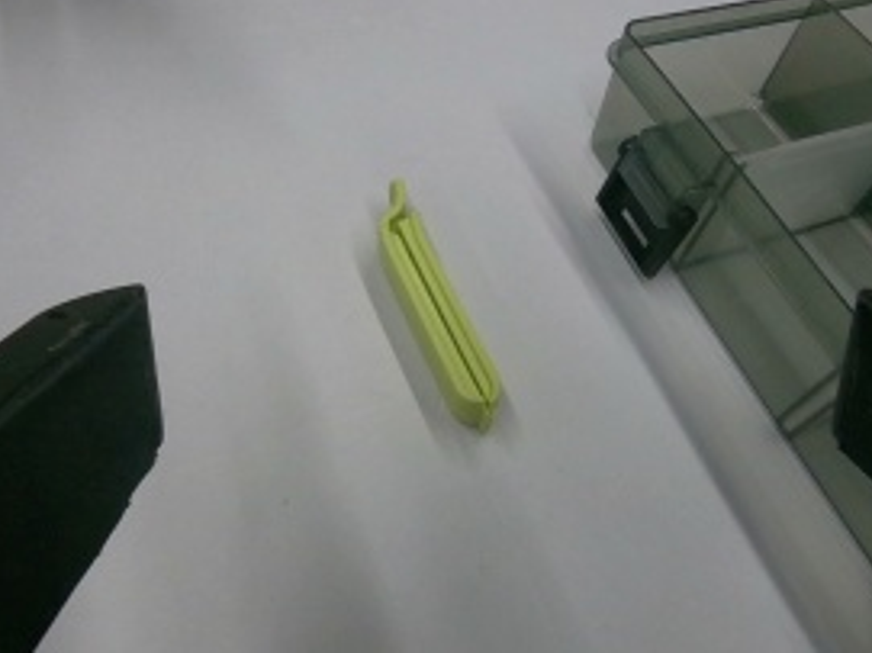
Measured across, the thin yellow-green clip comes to 1.2 cm.
